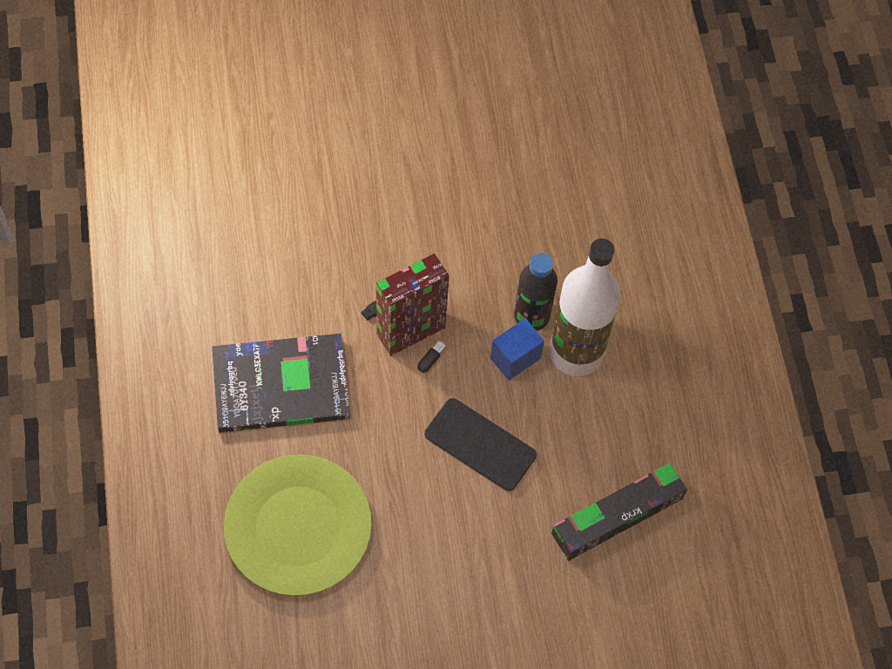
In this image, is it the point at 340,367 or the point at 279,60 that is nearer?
the point at 340,367

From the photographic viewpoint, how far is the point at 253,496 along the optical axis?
2148 millimetres

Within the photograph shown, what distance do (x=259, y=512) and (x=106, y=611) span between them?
1024 mm

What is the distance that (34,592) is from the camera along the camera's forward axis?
10.033 ft

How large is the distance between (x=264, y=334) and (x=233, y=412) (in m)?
0.130

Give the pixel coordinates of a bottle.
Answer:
(585, 313)

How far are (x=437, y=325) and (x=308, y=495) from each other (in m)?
0.298

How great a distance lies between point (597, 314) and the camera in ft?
6.813

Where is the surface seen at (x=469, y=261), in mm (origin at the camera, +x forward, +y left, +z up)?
(2319, -33, 104)

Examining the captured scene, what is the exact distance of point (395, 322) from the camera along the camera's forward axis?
7.097 ft

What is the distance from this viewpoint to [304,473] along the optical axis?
2.164 meters

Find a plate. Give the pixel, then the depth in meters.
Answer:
[297, 524], 2.139 meters

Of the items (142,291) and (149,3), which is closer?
(142,291)

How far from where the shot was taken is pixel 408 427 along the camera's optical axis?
7.244 feet

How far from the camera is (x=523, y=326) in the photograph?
2212 mm

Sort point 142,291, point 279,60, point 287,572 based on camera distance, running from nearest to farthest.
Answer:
point 287,572 < point 142,291 < point 279,60

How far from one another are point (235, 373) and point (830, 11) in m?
2.037

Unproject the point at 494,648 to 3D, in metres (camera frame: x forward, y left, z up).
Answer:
(2.082, -0.062, -0.403)

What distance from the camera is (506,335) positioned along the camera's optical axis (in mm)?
2205
